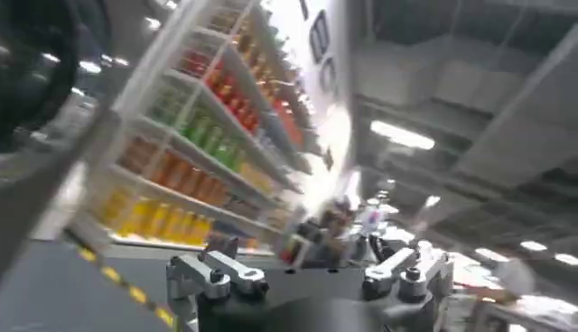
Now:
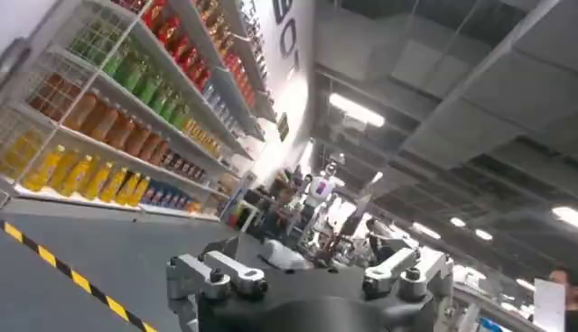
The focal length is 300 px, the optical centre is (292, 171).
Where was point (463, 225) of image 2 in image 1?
[541, 249]
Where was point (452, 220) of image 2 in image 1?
[526, 244]
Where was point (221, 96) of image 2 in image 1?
[271, 137]
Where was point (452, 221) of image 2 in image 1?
[526, 245]
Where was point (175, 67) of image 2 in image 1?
[230, 118]
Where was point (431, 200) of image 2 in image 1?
[496, 223]
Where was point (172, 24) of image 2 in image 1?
[227, 82]
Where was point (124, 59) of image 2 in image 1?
[192, 118]
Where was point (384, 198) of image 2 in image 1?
[442, 224]
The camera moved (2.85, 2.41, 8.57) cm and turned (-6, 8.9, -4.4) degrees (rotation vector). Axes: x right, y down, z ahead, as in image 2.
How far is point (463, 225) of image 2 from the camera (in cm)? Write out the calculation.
Match in image 1: (541, 249)
Lens distortion: small
With the camera's turn undone = (541, 249) rotated by (6, -8.9, 4.4) degrees = (462, 225)
Disparity in x = 462 - 463 = -1 px, too small to triangulate
Depth by eye ~ 779.3 cm
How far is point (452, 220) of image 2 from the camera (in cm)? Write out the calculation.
Match in image 1: (526, 244)
Lens distortion: small
With the camera's turn undone = (526, 244) rotated by (6, -8.9, 4.4) degrees = (451, 220)
Disparity in x = 451 - 452 = -1 px, too small to triangulate
Depth by eye ~ 777.6 cm
